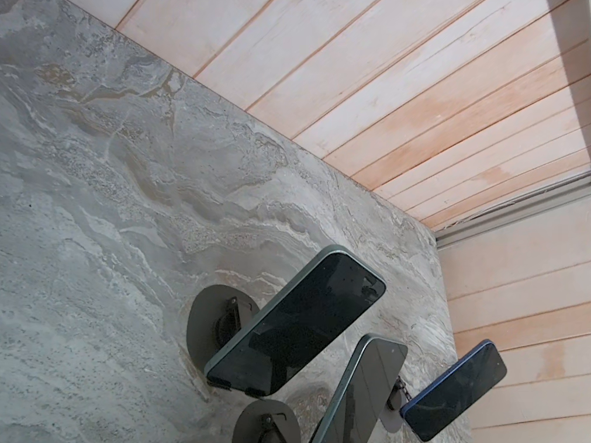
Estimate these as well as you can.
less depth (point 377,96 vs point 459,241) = point 377,96
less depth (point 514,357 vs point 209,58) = point 209,58
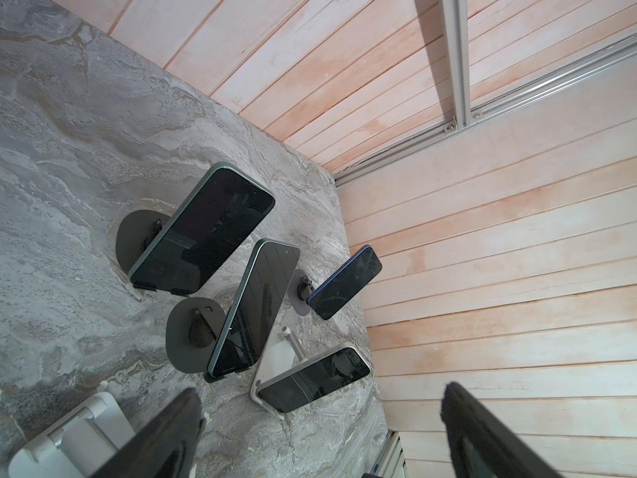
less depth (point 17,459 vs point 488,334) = point 17,459
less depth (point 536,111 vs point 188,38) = point 188,38
